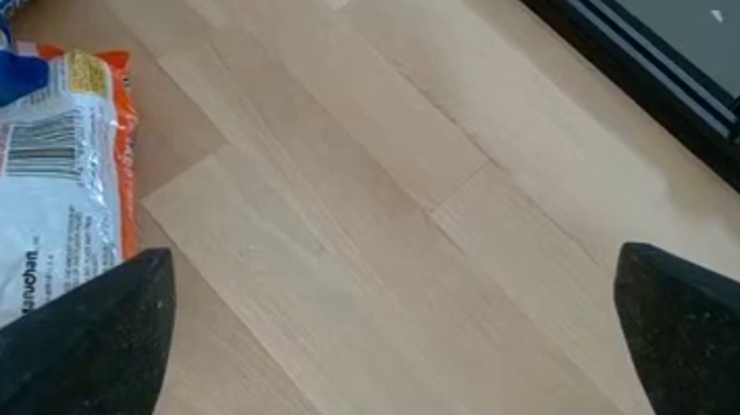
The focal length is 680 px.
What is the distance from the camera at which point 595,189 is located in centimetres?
33.1

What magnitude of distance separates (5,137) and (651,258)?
19.4 centimetres

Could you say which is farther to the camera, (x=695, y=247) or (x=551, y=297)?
(x=695, y=247)

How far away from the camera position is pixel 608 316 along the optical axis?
300mm

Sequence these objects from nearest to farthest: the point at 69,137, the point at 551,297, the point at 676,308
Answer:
the point at 676,308 < the point at 69,137 < the point at 551,297

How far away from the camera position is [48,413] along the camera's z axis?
0.066 meters

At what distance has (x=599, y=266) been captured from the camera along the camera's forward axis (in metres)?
0.310

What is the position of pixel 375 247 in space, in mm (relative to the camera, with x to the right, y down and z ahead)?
(2, 16, 284)

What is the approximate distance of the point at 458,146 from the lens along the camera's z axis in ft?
1.050

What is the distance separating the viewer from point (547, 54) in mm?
364

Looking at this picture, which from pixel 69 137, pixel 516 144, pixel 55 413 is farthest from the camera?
pixel 516 144

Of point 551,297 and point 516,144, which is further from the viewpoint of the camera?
point 516,144

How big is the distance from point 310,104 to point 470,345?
0.415ft

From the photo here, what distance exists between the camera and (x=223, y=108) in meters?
0.294

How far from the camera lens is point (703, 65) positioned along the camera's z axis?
5.672 ft

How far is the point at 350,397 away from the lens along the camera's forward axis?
9.98 inches

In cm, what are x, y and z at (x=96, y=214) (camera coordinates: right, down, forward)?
(-8.6, 0.2, 20.8)

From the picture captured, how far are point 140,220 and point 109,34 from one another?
0.311 feet

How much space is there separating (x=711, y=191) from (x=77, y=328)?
0.346 m

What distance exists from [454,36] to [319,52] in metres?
0.076

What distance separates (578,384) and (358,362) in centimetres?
9.2

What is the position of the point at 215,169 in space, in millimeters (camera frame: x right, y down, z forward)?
(-65, -16, 280)

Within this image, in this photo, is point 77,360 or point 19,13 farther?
point 19,13
